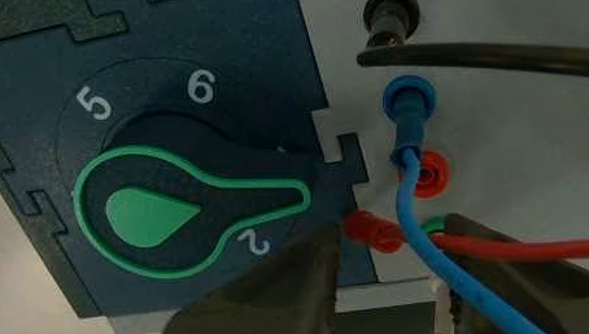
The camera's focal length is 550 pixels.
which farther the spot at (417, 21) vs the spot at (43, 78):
the spot at (43, 78)
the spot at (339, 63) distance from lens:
14.1 cm
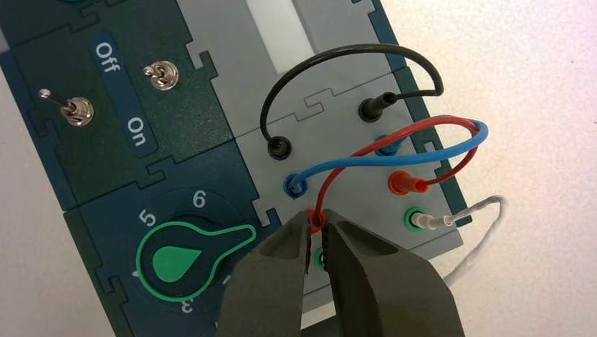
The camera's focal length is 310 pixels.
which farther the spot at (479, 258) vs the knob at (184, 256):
the spot at (479, 258)
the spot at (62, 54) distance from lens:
17.4 cm
